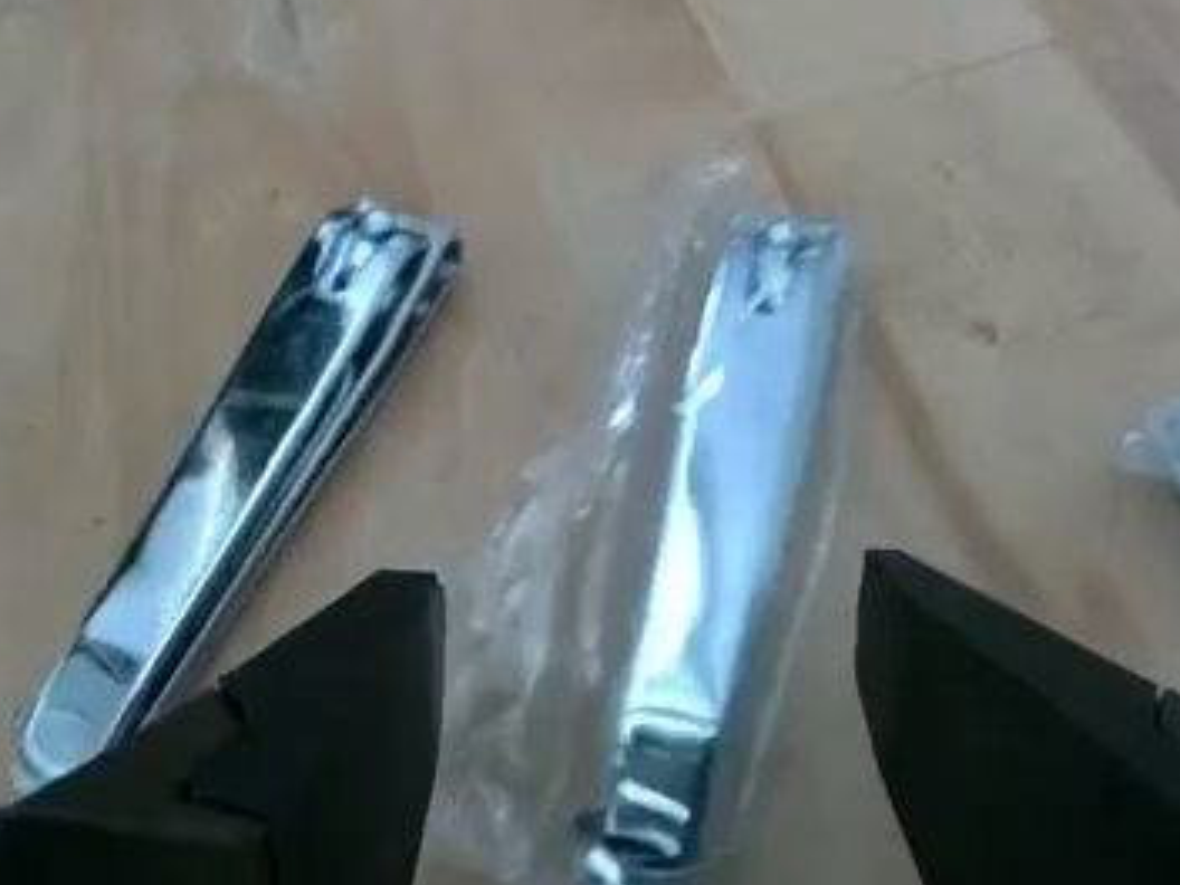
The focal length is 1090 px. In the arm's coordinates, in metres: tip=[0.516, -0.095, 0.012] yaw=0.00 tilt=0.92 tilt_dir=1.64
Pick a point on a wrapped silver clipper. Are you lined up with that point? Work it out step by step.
Wrapped silver clipper: pixel (705, 558)
Going straight down, the gripper lands at: (645, 609)
Gap right in the image ~ 0.006 m
Gap up in the image ~ 0.005 m
Image right, in the arm's axes = (cos(yaw), sin(yaw)) = (cos(0.00), sin(0.00)) = (1.000, 0.000)
Image up, in the arm's axes = (-sin(yaw), cos(yaw)) = (0.000, 1.000)
Move = gap right * image right + gap up * image up = 0.006 * (1.000, 0.000) + 0.005 * (0.000, 1.000) = (0.006, 0.005) m
New position = tip + move = (0.516, -0.095) + (0.006, 0.005) = (0.522, -0.090) m
Distance to move = sqrt(0.006**2 + 0.005**2) = 0.008 m
Lined up (within 0.02 m)? 0.008 < 0.02, so yes
